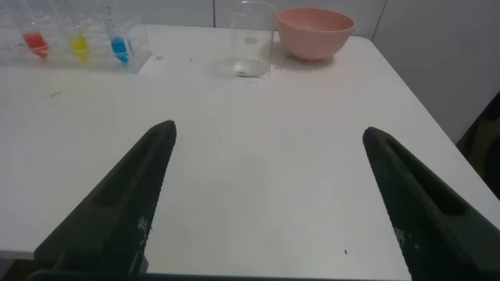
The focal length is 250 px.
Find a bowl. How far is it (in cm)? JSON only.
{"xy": [320, 41], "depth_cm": 44.3}
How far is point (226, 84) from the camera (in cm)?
42.8
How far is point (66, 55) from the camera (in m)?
0.455
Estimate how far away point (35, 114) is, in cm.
35.1
